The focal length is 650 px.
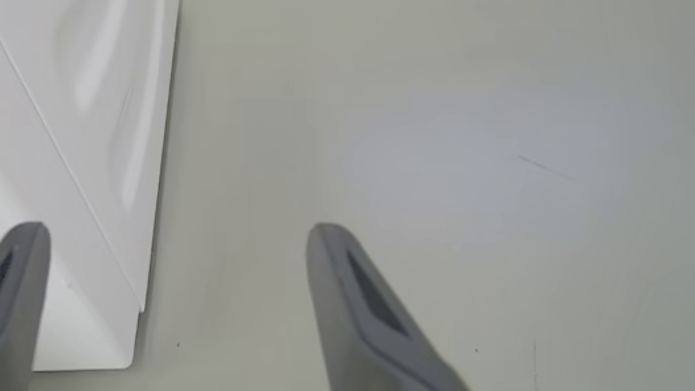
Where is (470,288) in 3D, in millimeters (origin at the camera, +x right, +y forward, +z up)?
(72, 445, -56)

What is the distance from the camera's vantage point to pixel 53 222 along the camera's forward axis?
0.29 metres

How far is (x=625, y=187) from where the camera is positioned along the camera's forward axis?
1.582 ft

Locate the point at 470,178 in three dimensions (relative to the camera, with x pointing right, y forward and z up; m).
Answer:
(0.081, 0.492, 0.013)

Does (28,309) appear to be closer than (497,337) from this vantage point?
Yes

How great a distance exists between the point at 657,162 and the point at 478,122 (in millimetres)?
111

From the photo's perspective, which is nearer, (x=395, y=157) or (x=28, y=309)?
(x=28, y=309)

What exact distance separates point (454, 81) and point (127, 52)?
10.15 inches

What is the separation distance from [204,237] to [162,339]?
0.08 m

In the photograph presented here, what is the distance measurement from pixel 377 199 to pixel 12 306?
414 millimetres

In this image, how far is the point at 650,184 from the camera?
482mm

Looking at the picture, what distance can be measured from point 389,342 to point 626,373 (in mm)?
363

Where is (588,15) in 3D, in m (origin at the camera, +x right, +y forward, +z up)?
(0.187, 0.579, 0.145)

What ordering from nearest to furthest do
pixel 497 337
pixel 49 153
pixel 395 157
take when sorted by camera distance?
pixel 49 153
pixel 497 337
pixel 395 157

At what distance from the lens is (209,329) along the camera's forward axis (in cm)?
43.6

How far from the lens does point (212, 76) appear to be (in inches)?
22.70

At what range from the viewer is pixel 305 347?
0.43m

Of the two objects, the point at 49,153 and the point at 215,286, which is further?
the point at 215,286

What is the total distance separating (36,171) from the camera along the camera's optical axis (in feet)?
0.91

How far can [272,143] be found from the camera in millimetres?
525

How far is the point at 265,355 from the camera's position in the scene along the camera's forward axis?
1.392 ft

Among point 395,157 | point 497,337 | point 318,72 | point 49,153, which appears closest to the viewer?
point 49,153

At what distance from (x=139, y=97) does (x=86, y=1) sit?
11.1cm
